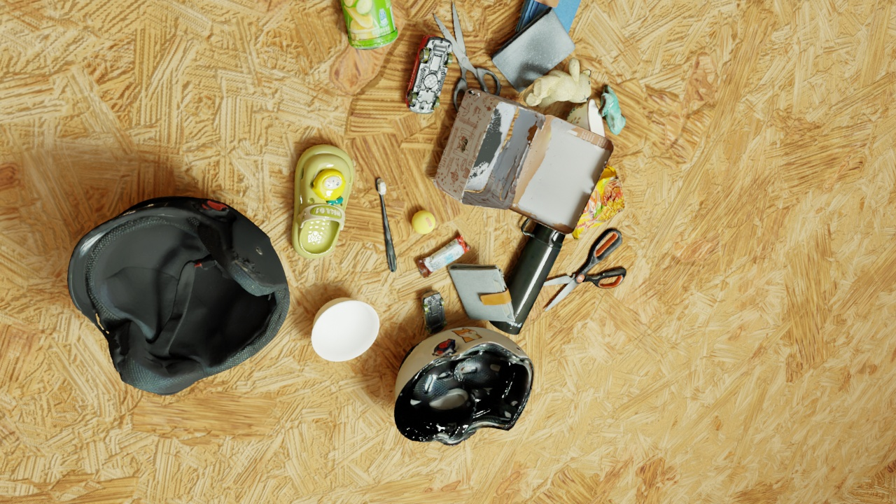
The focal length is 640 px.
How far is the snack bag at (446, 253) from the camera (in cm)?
115.5
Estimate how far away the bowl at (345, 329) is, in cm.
109.4
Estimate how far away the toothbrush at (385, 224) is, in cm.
108.4
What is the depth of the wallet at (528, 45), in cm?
103.3
